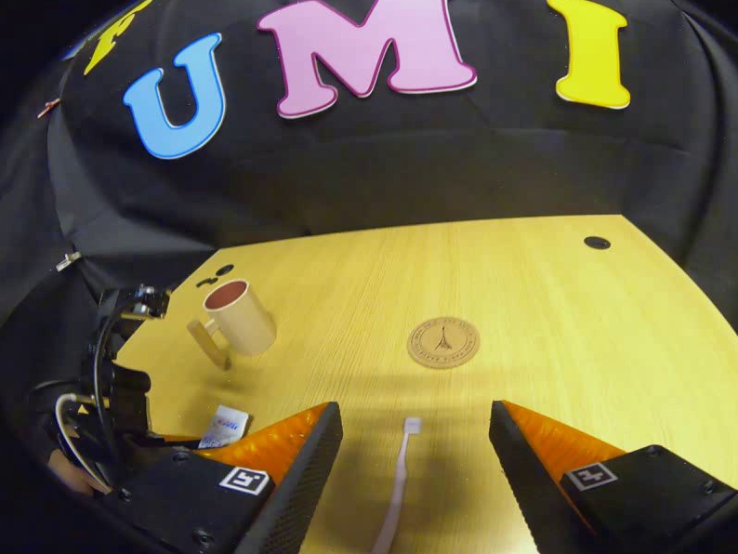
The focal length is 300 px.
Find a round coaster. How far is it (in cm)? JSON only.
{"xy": [443, 343], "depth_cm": 35.6}
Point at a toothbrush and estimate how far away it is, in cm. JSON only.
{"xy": [398, 488], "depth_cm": 20.4}
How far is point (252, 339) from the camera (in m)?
0.381
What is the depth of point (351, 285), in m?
0.500
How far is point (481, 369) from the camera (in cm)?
31.0
